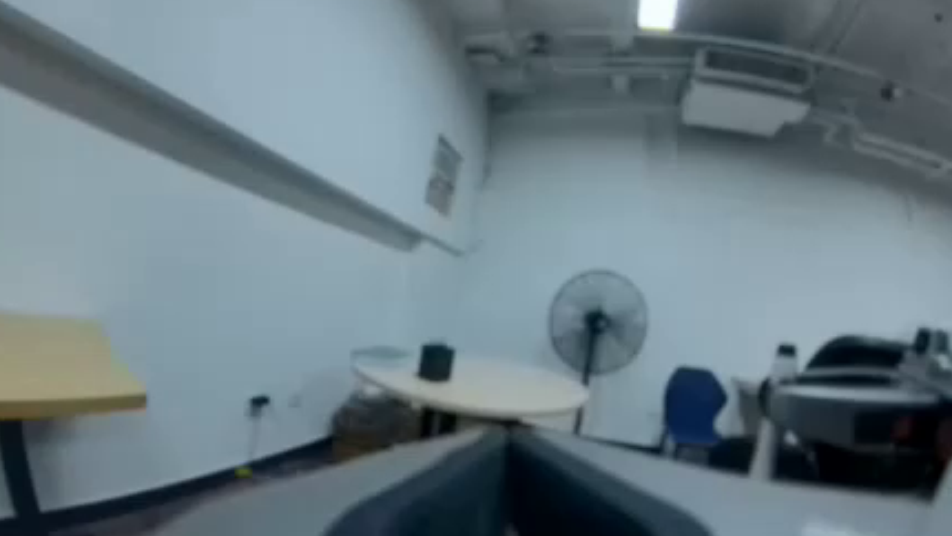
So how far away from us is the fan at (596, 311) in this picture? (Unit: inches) It's roughly 96 inches from the lens.
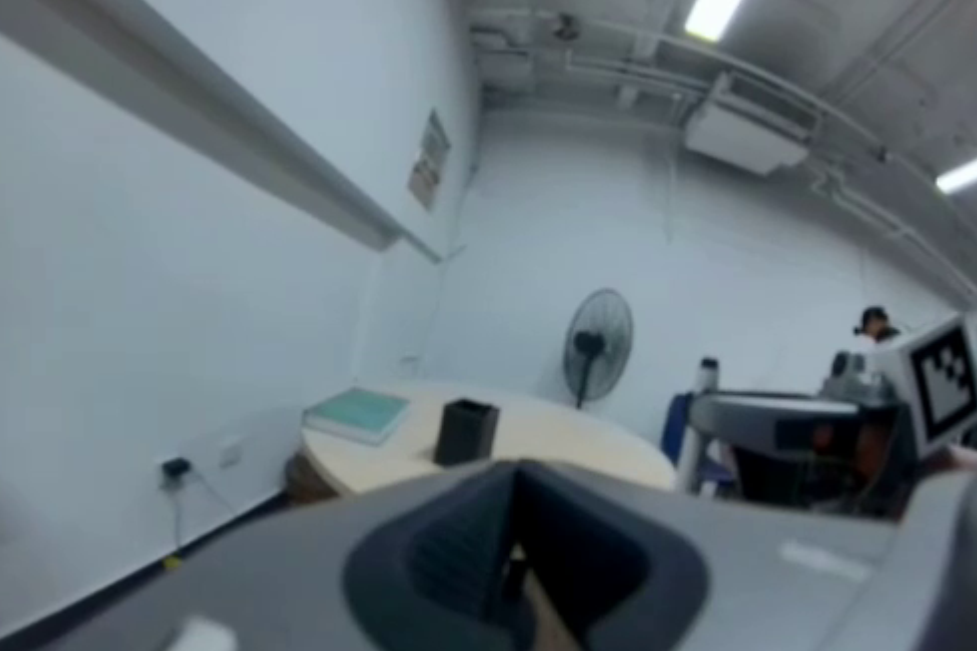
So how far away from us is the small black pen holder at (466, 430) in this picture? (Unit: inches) It's roughly 20 inches from the lens.
